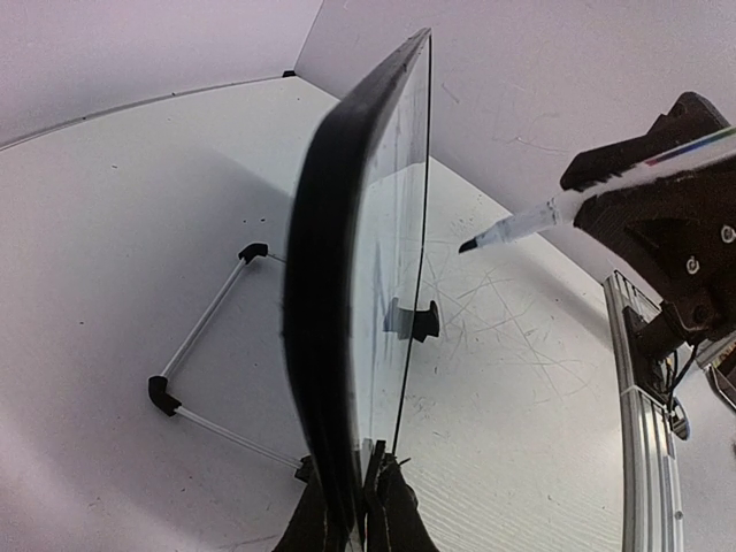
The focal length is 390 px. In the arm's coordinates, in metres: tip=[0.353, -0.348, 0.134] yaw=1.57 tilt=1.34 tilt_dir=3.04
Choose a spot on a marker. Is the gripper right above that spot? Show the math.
Marker: at (662, 163)
Going straight down, the gripper lands at: (262, 539)
Error right in the image ≈ 0.068 m
Error up in the image ≈ 0.061 m
Image right, in the arm's axes = (cos(yaw), sin(yaw)) = (cos(1.57), sin(1.57)) = (0.001, 1.000)
Image up, in the arm's axes = (-sin(yaw), cos(yaw)) = (-1.000, 0.001)
Move = error right · image right + error up · image up = 0.068 · (0.001, 1.000) + 0.061 · (-1.000, 0.001) = (-0.061, 0.068) m
Target = tip + move = (0.353, -0.348) + (-0.061, 0.068) = (0.292, -0.280) m
Distance to move = √((-0.061)² + 0.068²) = 0.091 m
Lined up (within 0.02 m)? 0.091 ≥ 0.02, so no
